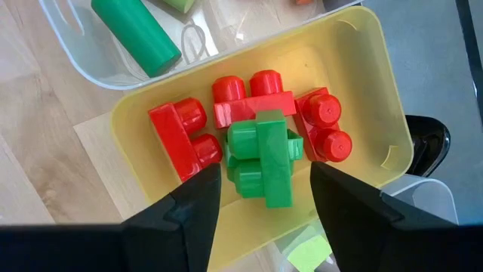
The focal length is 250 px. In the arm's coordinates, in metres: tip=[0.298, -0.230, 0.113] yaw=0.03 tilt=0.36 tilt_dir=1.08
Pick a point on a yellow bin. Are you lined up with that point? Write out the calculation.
Yellow bin: at (355, 91)
Going straight down, the gripper lands at: (241, 158)
Offset right in the image: about 0.105 m
Offset up in the image: about 0.052 m
Image right, in the arm's axes = (cos(yaw), sin(yaw)) = (cos(0.03), sin(0.03)) = (1.000, 0.030)
Image up, in the arm's axes = (-sin(yaw), cos(yaw)) = (-0.030, 1.000)
Move = offset right * image right + offset up * image up = 0.105 * (1.000, 0.030) + 0.052 * (-0.030, 1.000) = (0.103, 0.055) m
New position = tip + move = (0.298, -0.230) + (0.103, 0.055) = (0.401, -0.175) m
Length of the move = sqrt(0.103^2 + 0.055^2) = 0.117 m
Lined up (within 0.02 m)? 0.117 >= 0.02, so no
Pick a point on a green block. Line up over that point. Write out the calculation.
Green block: at (268, 159)
Going straight down, the gripper lands at: (241, 158)
Offset right in the image: about 0.016 m
Offset up in the image: about 0.001 m
Image right, in the arm's axes = (cos(yaw), sin(yaw)) = (cos(0.03), sin(0.03)) = (1.000, 0.030)
Image up, in the arm's axes = (-sin(yaw), cos(yaw)) = (-0.030, 1.000)
Move = offset right * image right + offset up * image up = 0.016 * (1.000, 0.030) + 0.001 * (-0.030, 1.000) = (0.016, 0.001) m
New position = tip + move = (0.298, -0.230) + (0.016, 0.001) = (0.314, -0.229) m
Length of the move = sqrt(0.016^2 + 0.001^2) = 0.016 m
Lined up before moving (within 0.02 m)? 0.016 < 0.02, so yes
